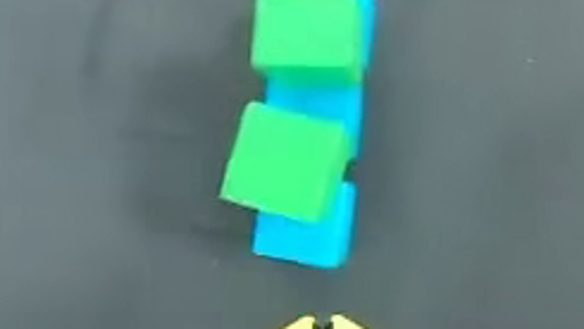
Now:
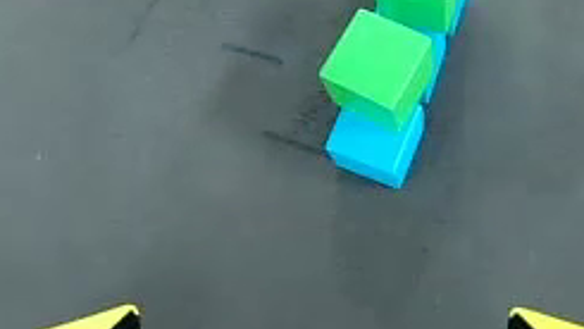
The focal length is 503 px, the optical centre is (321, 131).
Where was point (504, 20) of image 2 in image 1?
[420, 37]
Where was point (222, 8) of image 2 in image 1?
[110, 90]
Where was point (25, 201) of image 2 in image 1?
out of view
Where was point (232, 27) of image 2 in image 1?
[126, 111]
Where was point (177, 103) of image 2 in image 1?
[94, 208]
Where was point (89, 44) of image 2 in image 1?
out of view
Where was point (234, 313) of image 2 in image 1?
out of view
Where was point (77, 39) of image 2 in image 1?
out of view
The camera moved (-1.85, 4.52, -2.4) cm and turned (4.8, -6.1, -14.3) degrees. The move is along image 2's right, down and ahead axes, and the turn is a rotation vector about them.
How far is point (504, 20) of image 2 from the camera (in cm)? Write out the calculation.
Match in image 1: (420, 37)
Lens distortion: too large to triangulate
Estimated depth ≈ 22.7 cm
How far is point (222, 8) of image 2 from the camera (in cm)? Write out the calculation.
Match in image 1: (110, 90)
Lens distortion: too large to triangulate
Estimated depth ≈ 26.4 cm
